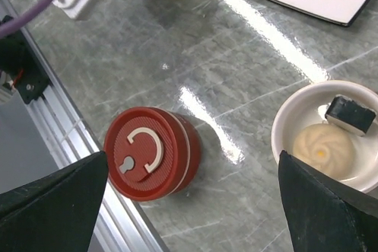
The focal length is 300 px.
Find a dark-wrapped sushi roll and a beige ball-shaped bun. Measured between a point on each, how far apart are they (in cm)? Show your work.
Dark-wrapped sushi roll: pixel (350, 113), depth ≈ 27.6 cm
Beige ball-shaped bun: pixel (321, 148), depth ≈ 29.0 cm
Gap across the image ≈ 4.0 cm
Depth gap = 29.0 - 27.6 = 1.4 cm
Distance = √(gap across the image² + depth gap²) = √(4.0² + 1.4²) = 4.2 cm
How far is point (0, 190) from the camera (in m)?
0.573
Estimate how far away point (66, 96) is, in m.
0.520
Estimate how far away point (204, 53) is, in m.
0.410
